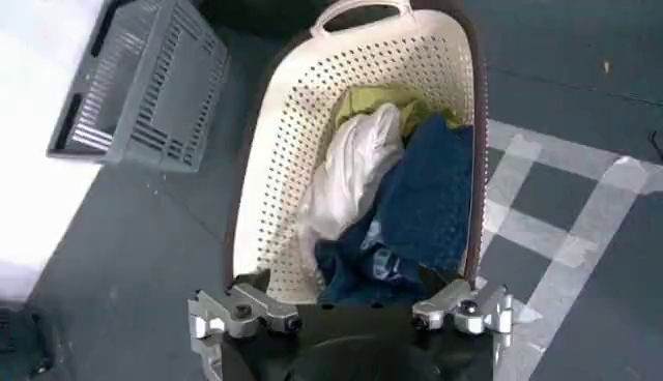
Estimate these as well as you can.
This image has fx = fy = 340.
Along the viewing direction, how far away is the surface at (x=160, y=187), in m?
0.804
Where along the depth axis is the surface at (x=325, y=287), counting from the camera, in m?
0.488
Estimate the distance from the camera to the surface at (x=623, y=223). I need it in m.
0.390
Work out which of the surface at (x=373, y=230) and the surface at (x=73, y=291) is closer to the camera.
surface at (x=373, y=230)
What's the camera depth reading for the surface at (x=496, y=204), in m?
0.461
